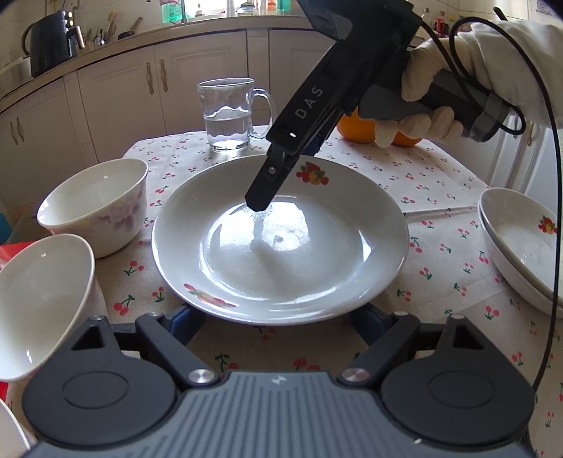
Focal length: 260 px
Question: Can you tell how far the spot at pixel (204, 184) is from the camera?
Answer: 202 mm.

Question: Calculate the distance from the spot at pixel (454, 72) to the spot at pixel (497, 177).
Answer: 885 mm.

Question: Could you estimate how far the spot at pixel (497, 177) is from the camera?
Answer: 689 mm.

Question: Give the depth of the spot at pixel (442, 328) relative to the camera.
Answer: 80 mm.

